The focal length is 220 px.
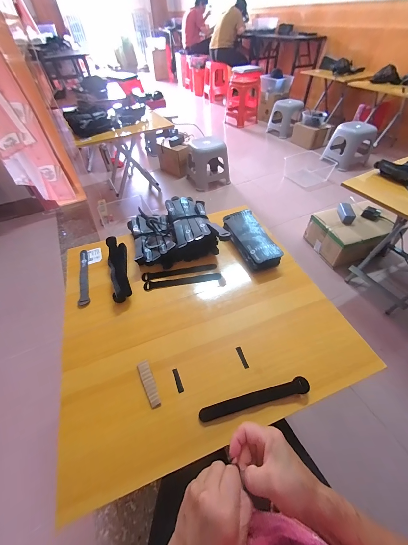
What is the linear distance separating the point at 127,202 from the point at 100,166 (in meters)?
0.82

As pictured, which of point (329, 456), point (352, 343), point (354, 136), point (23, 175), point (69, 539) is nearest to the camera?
point (352, 343)

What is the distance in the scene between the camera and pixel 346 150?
6.213 ft

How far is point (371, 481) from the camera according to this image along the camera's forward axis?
68.9 centimetres

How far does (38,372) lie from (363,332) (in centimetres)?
151.2

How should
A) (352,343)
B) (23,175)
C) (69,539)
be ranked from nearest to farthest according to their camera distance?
(352,343)
(69,539)
(23,175)

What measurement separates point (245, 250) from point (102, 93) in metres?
2.05

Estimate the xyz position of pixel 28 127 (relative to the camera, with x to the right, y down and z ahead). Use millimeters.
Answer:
(-1003, -829, 1282)

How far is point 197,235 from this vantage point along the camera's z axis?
575 mm

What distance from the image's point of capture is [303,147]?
7.445ft

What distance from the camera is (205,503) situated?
234 millimetres

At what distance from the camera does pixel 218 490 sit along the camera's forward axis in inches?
9.64

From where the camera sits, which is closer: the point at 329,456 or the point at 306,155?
the point at 329,456

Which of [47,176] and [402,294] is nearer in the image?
[402,294]

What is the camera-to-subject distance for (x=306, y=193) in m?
1.76

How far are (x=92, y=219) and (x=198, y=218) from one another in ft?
4.06

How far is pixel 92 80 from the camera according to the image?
1.87 meters

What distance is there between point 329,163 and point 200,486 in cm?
225.8

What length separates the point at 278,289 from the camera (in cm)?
54.9

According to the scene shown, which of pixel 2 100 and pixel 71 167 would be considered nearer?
pixel 2 100

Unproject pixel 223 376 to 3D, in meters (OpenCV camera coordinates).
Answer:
(0.038, 0.198, 0.429)

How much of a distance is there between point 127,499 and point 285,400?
24.74 inches

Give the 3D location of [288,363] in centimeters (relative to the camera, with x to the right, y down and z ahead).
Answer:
(16.4, 17.8, 43.8)
